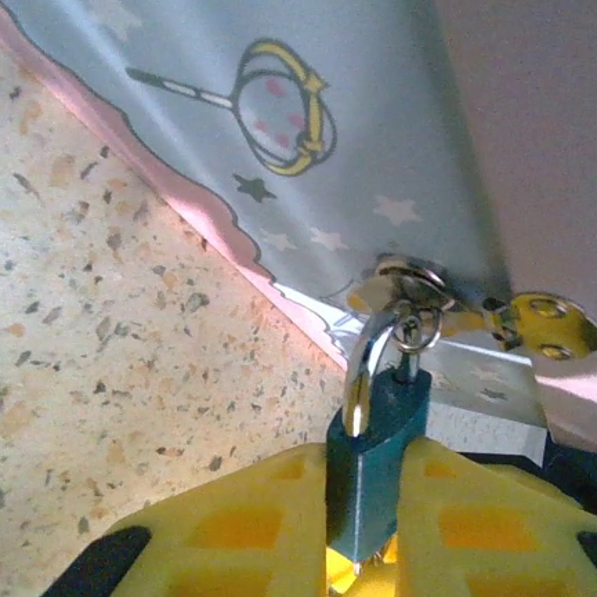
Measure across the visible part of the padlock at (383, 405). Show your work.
Physical size ≈ 4.2 cm
Endpoints: (340, 551), (411, 313)
Size in pixels = √((411 − 340)² + (551 − 313)²) = 248 px
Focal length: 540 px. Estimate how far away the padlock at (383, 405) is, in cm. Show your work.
Distance = focal length × physical size / size in pixels = 540 × 4.2 / 248 = 9.1 cm
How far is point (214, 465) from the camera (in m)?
0.11
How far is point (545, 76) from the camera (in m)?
0.04
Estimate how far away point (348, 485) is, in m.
0.08
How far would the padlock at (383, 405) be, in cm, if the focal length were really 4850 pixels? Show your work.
Distance = focal length × physical size / size in pixels = 4850 × 4.2 / 248 = 82.1 cm
